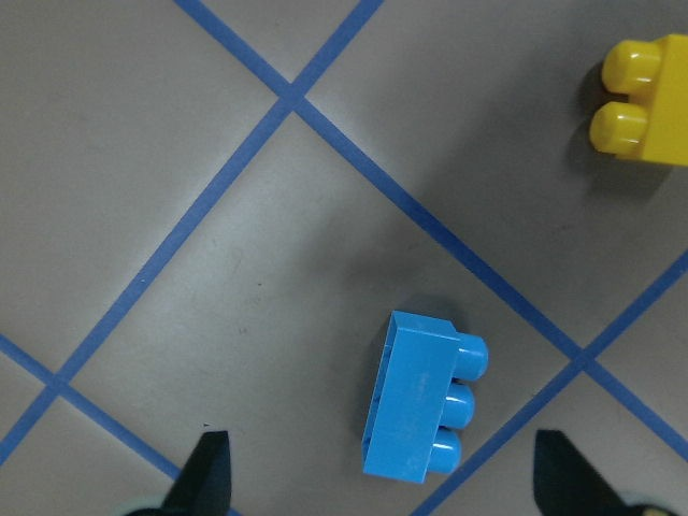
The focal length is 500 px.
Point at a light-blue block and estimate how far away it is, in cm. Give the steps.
Pixel: (419, 402)
Edge pixels: (406, 480), (443, 321)
Size in the image = √((443 - 406)² + (480 - 321)²) = 163 px
Physical size ≈ 9.9 cm
Distance = focal length · physical size / size in the image = 500 · 9.9 / 163 = 30.4 cm
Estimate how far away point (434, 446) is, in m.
0.301
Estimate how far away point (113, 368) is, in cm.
32.0
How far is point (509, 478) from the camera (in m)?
0.335
